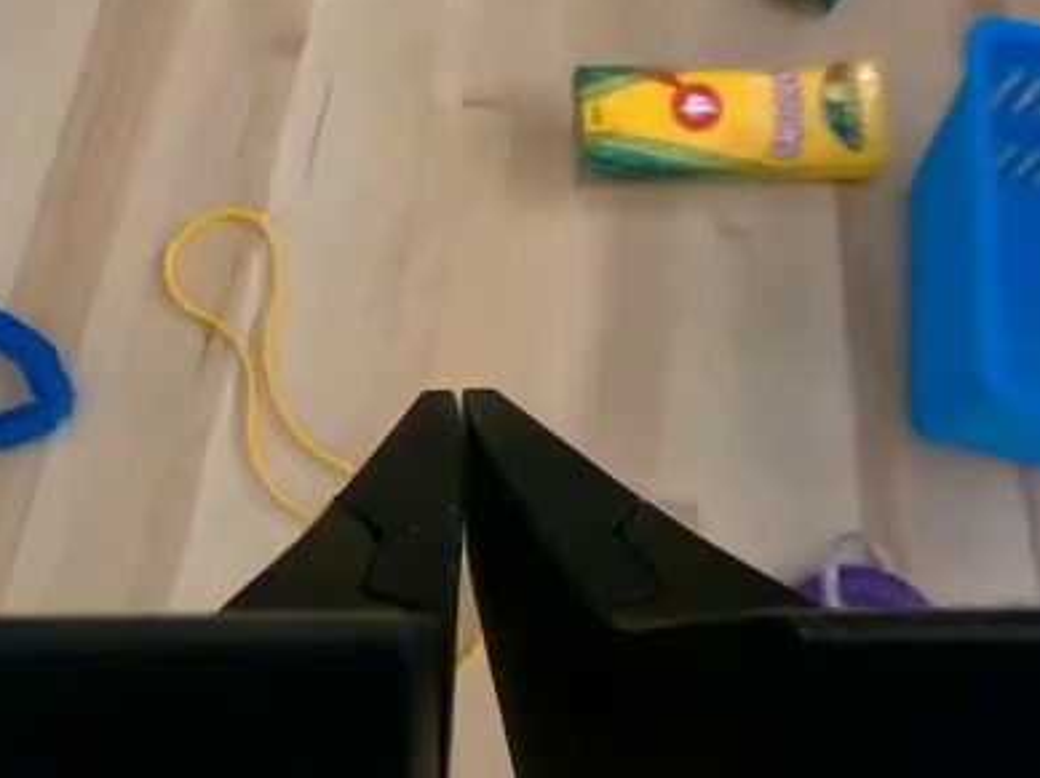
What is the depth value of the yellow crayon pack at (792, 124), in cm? about 26.4 cm
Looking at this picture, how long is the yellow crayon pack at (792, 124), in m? about 0.096 m
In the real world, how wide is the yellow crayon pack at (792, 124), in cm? about 3.1 cm
